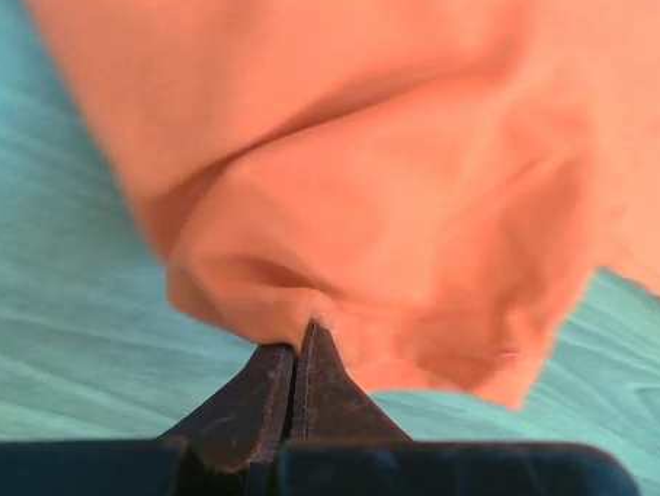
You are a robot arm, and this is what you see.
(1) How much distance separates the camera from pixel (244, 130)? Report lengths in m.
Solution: 0.15 meters
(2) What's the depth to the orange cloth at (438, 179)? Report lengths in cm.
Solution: 17 centimeters
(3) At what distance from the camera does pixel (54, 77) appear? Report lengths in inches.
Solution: 5 inches
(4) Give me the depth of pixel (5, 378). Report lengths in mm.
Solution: 164 millimeters
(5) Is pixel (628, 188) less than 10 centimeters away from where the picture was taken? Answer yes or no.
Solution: No
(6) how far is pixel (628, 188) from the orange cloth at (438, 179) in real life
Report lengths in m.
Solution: 0.08 meters
